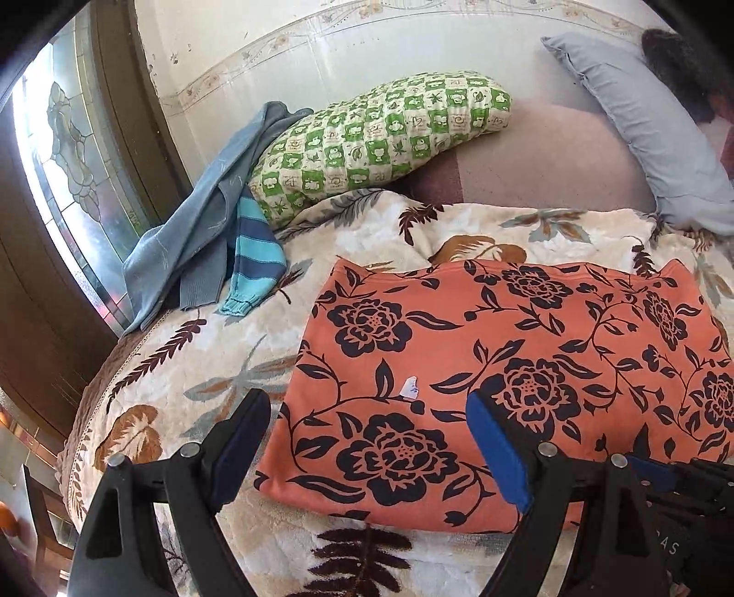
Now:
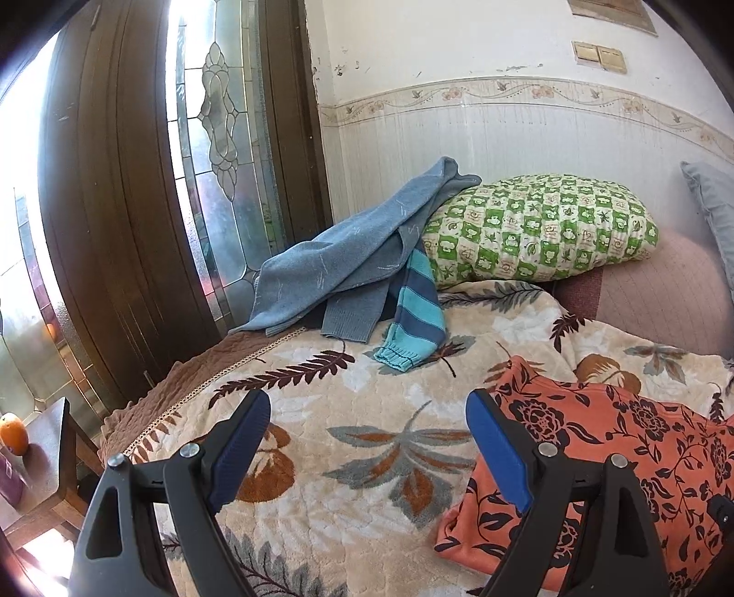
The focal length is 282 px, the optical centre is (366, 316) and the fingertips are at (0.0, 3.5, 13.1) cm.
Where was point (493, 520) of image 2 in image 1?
[313, 446]
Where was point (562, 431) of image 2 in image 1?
[400, 325]
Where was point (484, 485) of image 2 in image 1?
[299, 408]
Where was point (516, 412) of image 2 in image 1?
[336, 318]
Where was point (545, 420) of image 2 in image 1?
[377, 318]
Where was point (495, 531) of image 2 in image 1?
[317, 459]
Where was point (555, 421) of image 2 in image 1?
[390, 315]
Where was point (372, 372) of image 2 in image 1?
[219, 327]
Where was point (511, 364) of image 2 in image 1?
[333, 270]
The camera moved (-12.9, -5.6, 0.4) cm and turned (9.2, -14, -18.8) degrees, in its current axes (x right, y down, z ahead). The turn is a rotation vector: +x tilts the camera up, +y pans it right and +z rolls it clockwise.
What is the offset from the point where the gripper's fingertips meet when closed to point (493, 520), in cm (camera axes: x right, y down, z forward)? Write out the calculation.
In image 1: (313, 446)
Lens distortion: too large to triangulate
Depth by eye ≈ 16.6 cm
Right of the camera ≈ 10.3 cm
Down from the camera ≈ 16.5 cm
From the fingertips = (right, down, depth) - fingertips = (10.3, 16.5, 16.6) - (0.0, 3.5, 13.1) = (10.3, 13.0, 3.5) cm
Between the fingers? no
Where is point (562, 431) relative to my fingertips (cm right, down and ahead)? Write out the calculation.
In image 1: (400, 325)
Lens distortion: too large to triangulate
Depth by eye ≈ 22.5 cm
Right of the camera ≈ 20.7 cm
Down from the camera ≈ 12.2 cm
From the fingertips = (right, down, depth) - fingertips = (20.7, 12.2, 22.5) - (0.0, 3.5, 13.1) = (20.7, 8.7, 9.4) cm
Between the fingers? no
